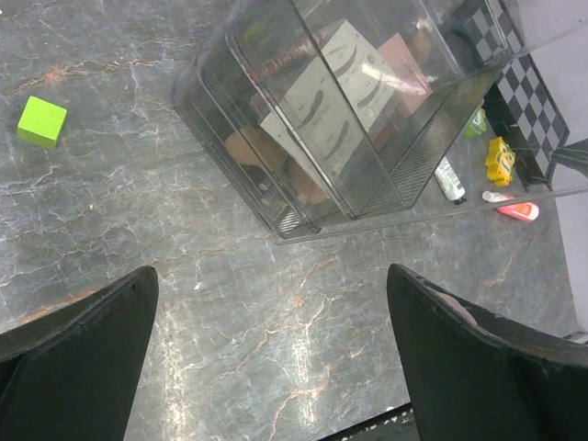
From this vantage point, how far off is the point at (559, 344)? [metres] Approximately 0.078 metres.
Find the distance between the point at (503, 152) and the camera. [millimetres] Approximately 648 millimetres.
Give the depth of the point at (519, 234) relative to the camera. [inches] Approximately 26.4 inches.
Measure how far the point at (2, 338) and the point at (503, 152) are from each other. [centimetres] Approximately 70.5 centimetres.
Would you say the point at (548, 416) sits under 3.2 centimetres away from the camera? No.
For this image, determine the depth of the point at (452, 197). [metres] Approximately 0.555 metres.
